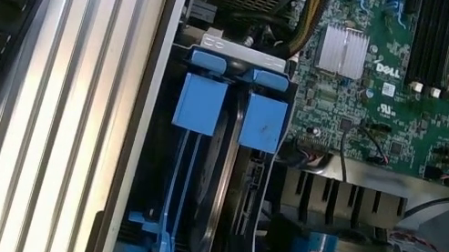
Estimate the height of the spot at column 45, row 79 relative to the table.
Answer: Its height is 0.0in.
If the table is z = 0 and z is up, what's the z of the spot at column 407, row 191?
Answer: Its height is 1.0in.
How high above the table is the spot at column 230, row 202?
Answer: Its height is 6.2in.
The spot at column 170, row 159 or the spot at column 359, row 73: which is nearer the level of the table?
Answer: It's the spot at column 359, row 73.
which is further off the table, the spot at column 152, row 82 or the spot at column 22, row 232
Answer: The spot at column 152, row 82 is higher.
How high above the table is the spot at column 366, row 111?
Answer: Its height is 1.3in.
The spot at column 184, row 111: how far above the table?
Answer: Its height is 6.4in.
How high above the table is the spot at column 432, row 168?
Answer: It's 1.6in up.
